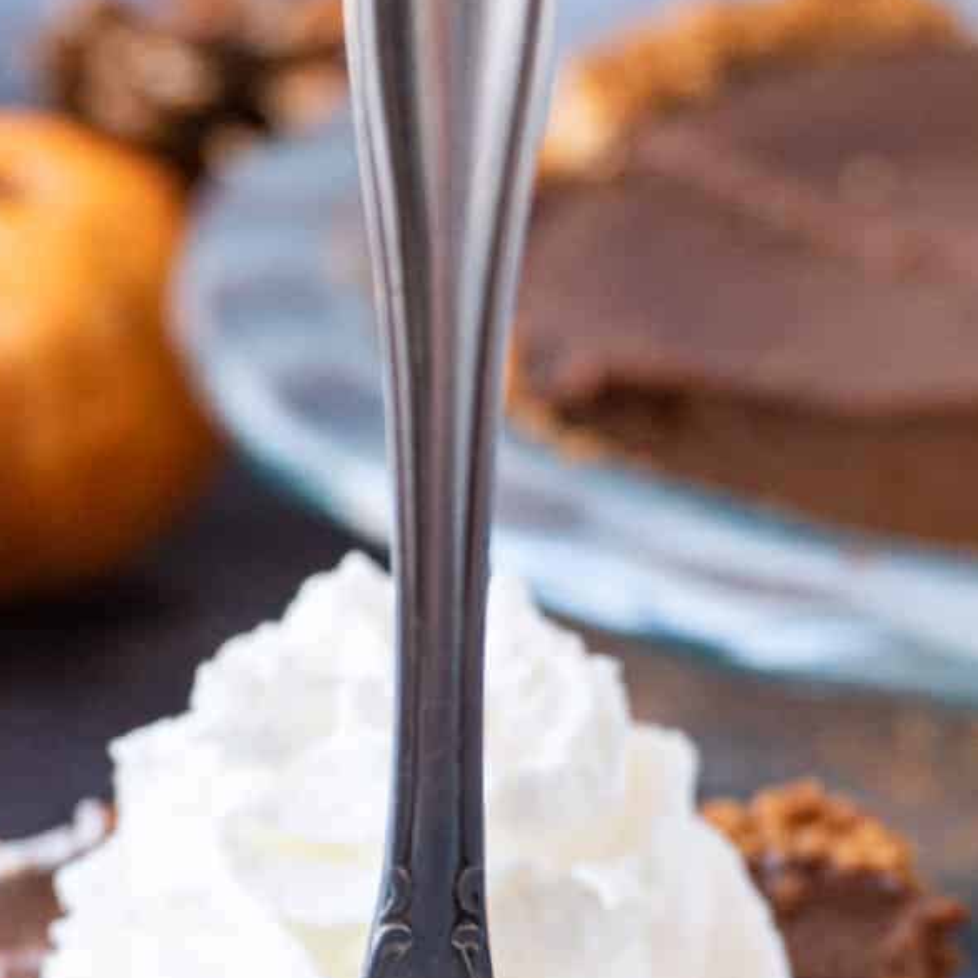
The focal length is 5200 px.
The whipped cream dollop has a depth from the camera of 38.8 cm.
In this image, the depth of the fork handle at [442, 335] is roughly 34.0 cm.
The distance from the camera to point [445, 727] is 35.2 cm.
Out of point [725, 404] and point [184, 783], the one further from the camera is point [725, 404].
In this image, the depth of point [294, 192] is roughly 55.8 cm.
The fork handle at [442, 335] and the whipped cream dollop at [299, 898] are 6.3 cm apart.
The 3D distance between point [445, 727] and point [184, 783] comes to 5.0 cm.
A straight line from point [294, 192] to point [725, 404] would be 5.4 cm long.
